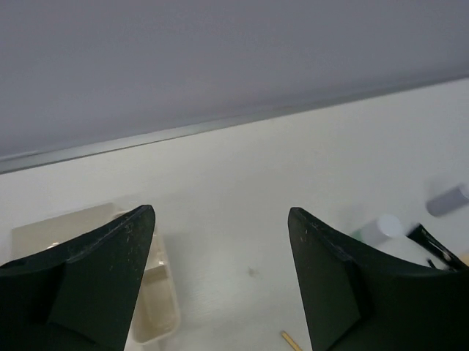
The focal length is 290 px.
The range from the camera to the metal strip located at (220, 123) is 542 millimeters.
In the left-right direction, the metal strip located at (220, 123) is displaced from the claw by 17 millimeters to the left.
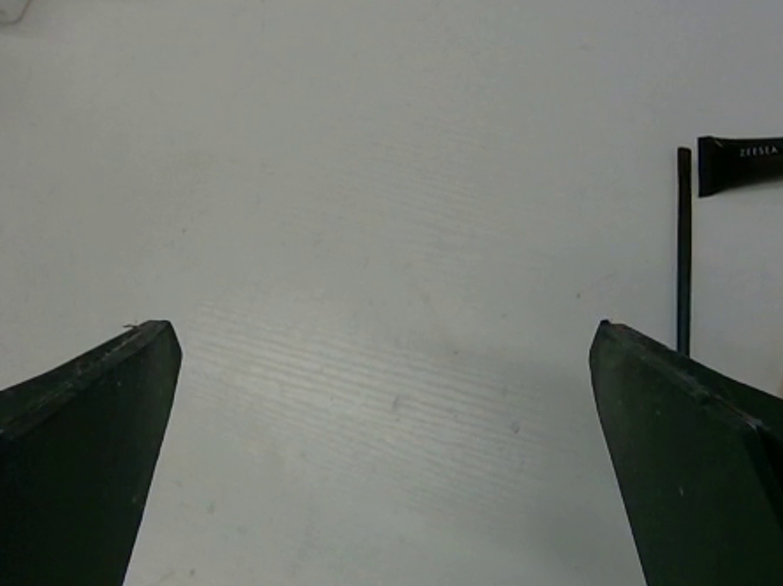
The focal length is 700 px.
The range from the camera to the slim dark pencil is 320 millimeters.
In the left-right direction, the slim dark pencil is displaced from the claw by 140 millimeters to the right.
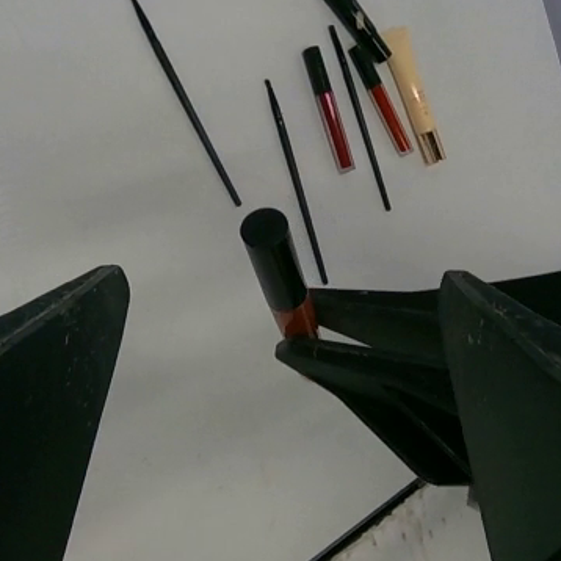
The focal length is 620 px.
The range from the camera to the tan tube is 542 millimeters.
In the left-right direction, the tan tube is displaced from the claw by 99 millimeters to the right.
